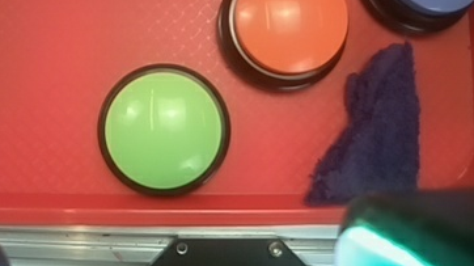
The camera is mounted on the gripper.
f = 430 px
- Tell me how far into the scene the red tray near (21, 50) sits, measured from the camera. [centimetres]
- I'd estimate 29.4 cm.
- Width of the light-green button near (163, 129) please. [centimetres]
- Approximately 7.9 cm.
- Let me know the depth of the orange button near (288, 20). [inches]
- About 10.4 in from the camera.
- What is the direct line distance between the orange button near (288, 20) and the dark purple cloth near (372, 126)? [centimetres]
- 8.7 cm
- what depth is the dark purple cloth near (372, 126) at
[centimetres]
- I'd estimate 27.4 cm.
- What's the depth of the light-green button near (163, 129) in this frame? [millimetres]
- It's 257 mm away.
